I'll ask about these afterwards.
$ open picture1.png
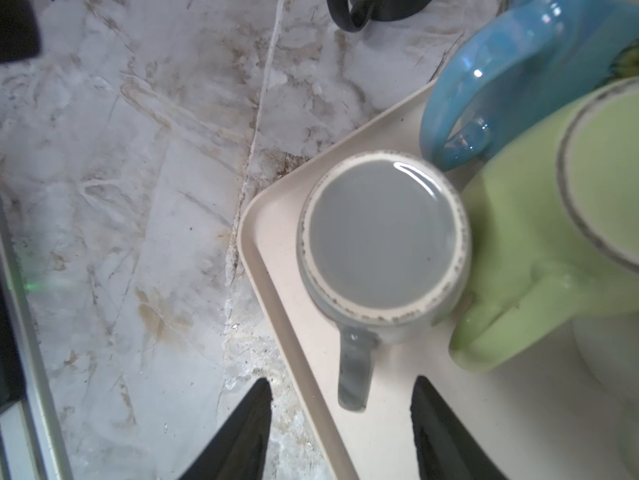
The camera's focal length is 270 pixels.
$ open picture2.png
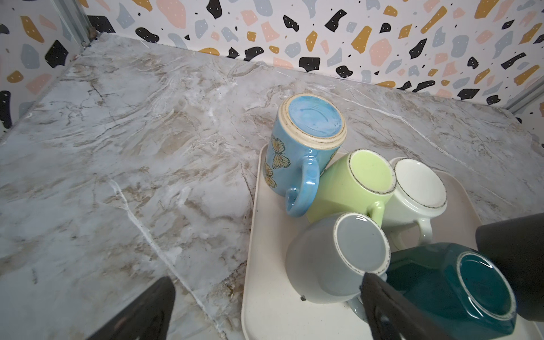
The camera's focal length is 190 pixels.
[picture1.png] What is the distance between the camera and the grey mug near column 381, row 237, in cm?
Approximately 8cm.
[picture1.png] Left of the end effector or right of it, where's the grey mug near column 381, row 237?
Right.
